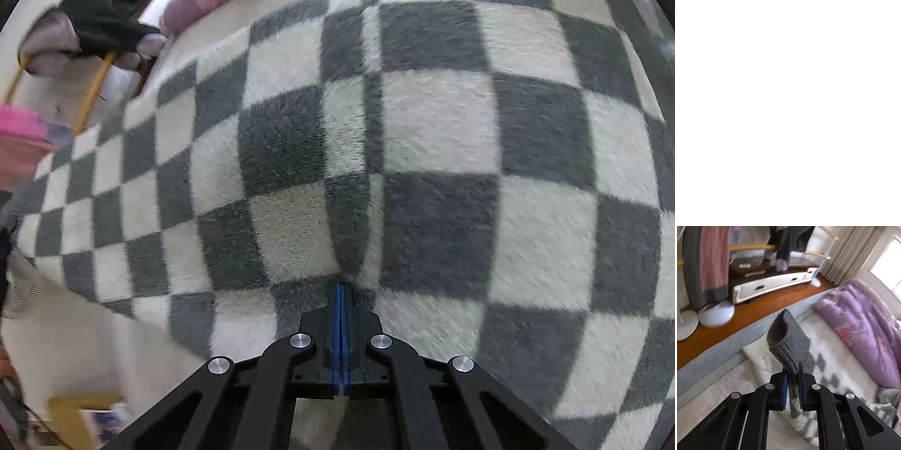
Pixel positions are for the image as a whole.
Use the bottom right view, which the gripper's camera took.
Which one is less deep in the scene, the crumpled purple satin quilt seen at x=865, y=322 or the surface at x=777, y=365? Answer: The surface at x=777, y=365.
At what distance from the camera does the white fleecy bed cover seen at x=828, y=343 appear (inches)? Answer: 16.8 inches.
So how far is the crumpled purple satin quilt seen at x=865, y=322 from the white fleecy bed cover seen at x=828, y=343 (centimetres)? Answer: 26.5 centimetres.
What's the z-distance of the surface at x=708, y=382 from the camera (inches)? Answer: 8.3 inches.
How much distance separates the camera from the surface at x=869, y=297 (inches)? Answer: 25.7 inches.
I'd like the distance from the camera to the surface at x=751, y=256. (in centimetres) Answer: 91.8 centimetres.
